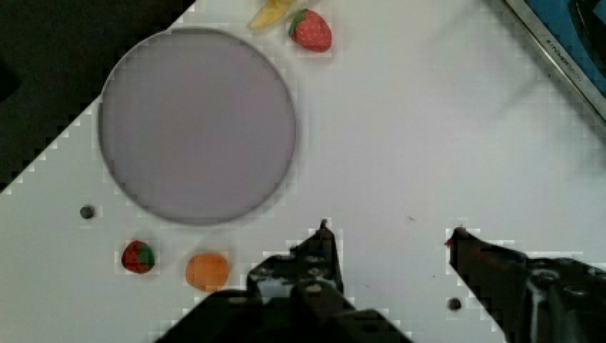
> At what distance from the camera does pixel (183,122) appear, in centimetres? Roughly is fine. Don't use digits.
Fifty-five centimetres
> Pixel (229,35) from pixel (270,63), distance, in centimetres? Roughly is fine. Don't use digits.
Six centimetres
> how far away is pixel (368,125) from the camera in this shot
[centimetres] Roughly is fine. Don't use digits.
Fifty-six centimetres
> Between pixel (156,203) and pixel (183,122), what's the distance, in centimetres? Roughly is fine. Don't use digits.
Eleven centimetres
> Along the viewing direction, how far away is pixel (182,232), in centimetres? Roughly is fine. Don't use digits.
Fifty-six centimetres
